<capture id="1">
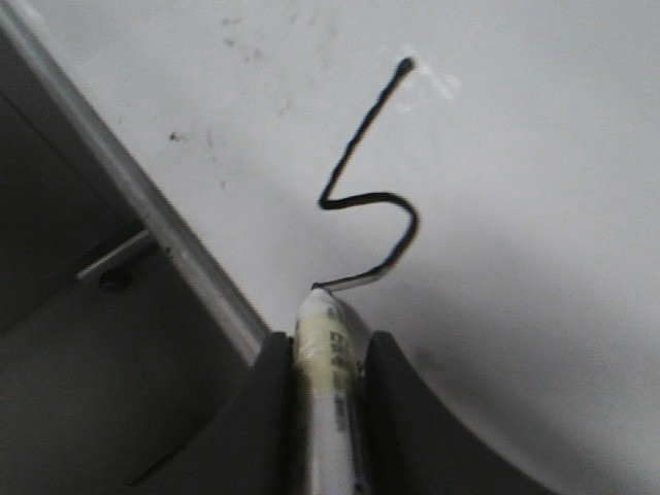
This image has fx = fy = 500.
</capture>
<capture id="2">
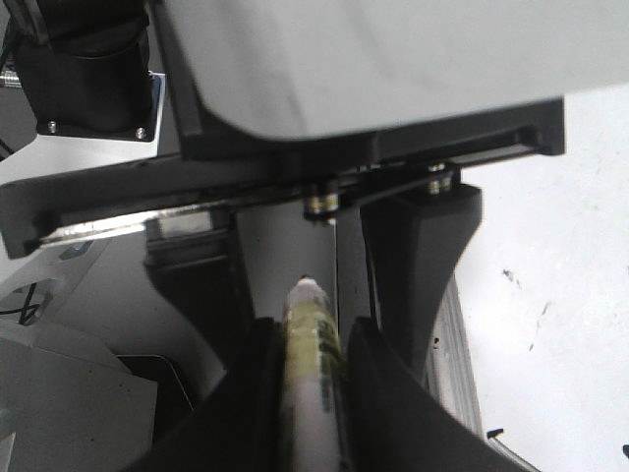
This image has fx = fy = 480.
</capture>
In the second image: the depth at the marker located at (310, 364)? 3.7 inches
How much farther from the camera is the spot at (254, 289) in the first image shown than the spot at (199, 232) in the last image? 3.4 inches
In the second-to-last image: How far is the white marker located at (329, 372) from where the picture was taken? 3.6 inches
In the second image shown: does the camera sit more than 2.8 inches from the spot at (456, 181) yep
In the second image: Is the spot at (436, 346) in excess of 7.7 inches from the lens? yep
